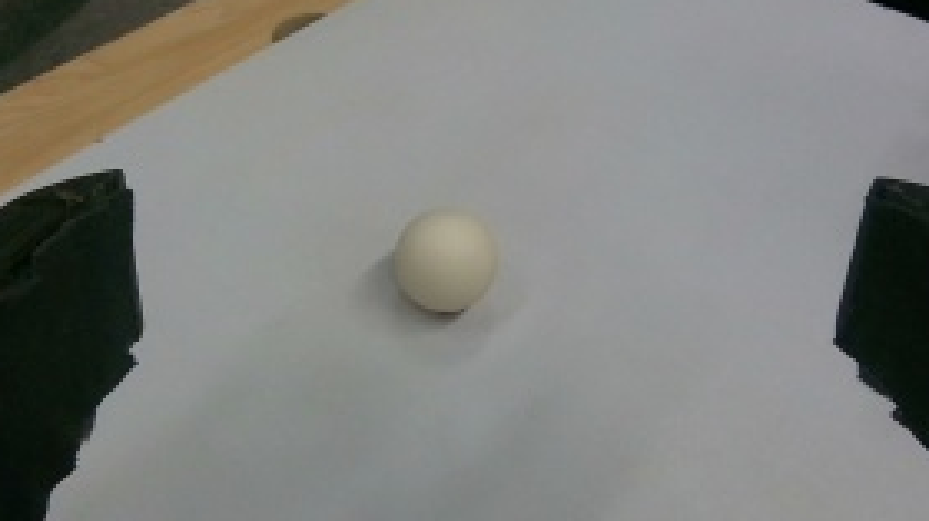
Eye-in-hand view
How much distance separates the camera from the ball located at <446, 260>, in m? Roughly 0.262 m.
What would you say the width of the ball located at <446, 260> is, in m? 0.040 m
